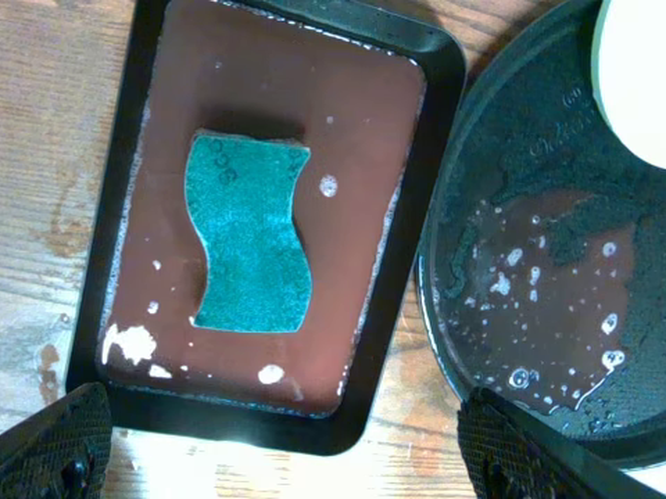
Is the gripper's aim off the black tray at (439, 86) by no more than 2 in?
No

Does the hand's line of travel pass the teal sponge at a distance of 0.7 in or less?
No

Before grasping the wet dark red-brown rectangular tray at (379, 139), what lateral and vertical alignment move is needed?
Right 2.4 in, then up 0.3 in

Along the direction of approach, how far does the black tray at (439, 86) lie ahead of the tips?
9.3 in

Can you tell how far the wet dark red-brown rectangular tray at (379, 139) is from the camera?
11.7 in

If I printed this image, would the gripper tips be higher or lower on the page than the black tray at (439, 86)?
Lower

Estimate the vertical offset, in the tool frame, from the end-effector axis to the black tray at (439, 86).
Up 1.6 in

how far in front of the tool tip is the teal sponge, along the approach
6.9 in

